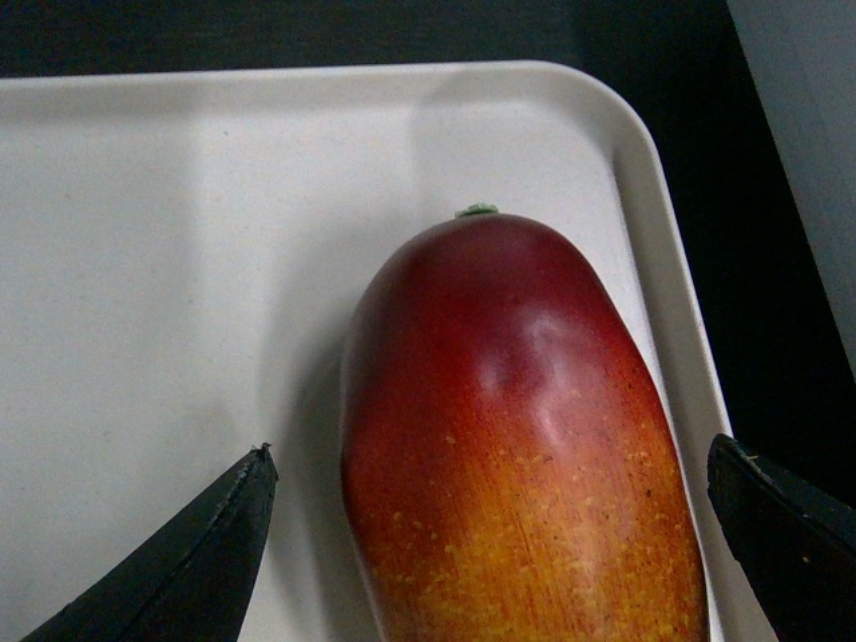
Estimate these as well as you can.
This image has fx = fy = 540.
From the end effector's own viewpoint, up or down to point at the mango @ [522, 443]?
Answer: up
